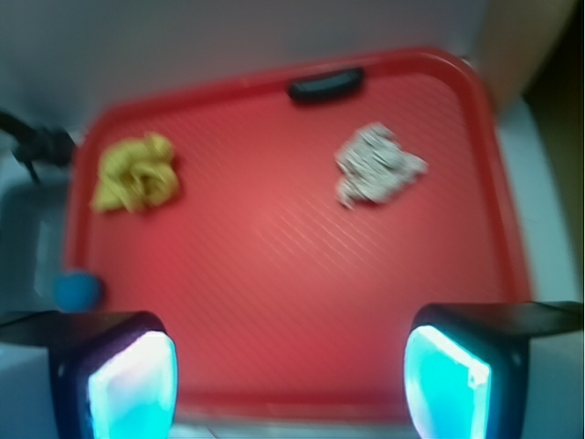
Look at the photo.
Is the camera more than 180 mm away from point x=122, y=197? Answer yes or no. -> yes
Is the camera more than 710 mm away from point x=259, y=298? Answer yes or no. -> no
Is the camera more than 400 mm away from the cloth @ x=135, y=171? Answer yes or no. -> no
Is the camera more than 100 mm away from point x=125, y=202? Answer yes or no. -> yes
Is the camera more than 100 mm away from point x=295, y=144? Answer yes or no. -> yes
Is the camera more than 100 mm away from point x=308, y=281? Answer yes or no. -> yes
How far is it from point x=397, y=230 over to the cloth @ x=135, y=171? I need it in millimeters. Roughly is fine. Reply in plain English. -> That's roughly 272 mm.
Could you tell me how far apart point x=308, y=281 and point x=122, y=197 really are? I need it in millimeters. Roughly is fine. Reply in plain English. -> About 212 mm.
